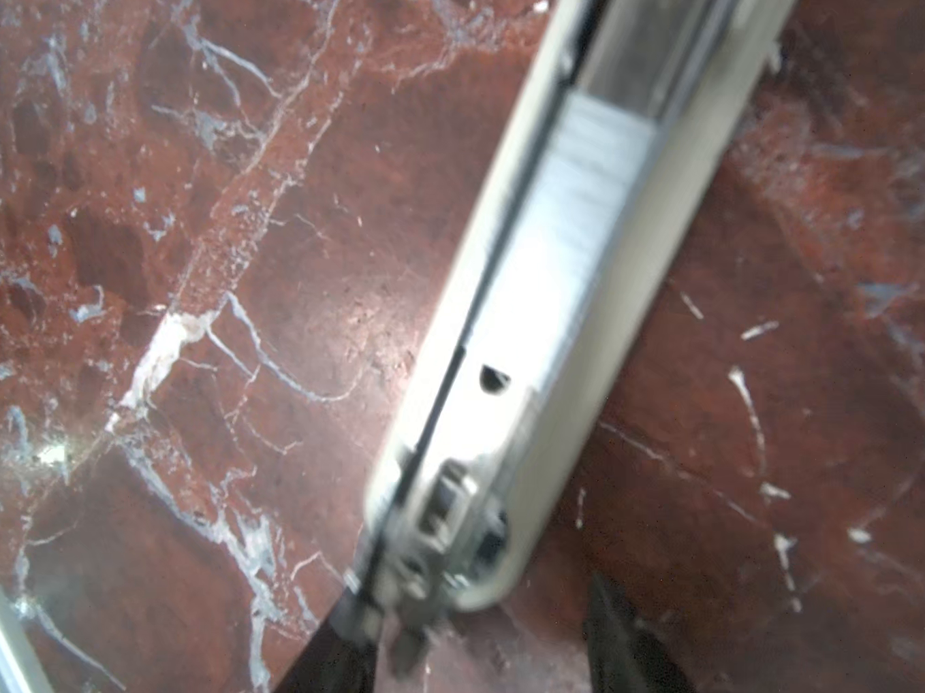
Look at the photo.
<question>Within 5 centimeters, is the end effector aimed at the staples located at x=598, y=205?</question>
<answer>no</answer>
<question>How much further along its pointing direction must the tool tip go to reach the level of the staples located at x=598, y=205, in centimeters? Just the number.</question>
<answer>1.5</answer>
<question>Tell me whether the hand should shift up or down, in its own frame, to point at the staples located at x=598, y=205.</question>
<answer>up</answer>
